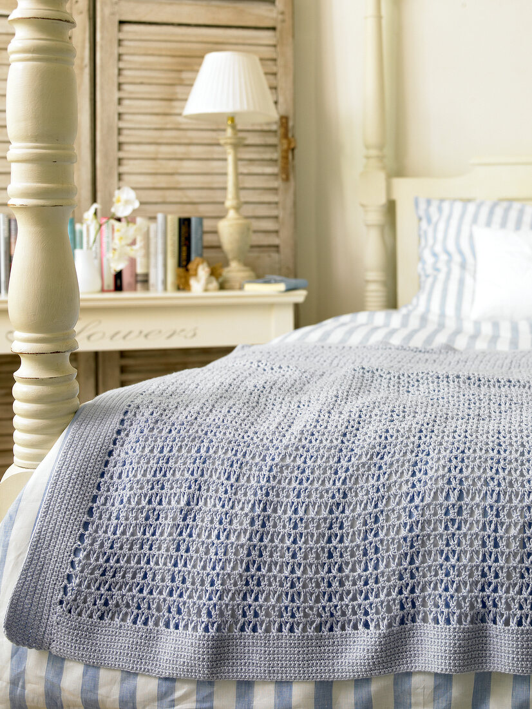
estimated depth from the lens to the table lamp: 8.6 ft.
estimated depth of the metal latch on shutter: 9.4 ft.
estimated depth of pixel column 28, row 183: 5.4 ft.
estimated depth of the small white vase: 8.7 ft.
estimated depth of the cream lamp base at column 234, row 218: 9.0 ft.
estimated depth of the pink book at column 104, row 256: 8.9 ft.
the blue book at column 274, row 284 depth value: 8.8 ft.
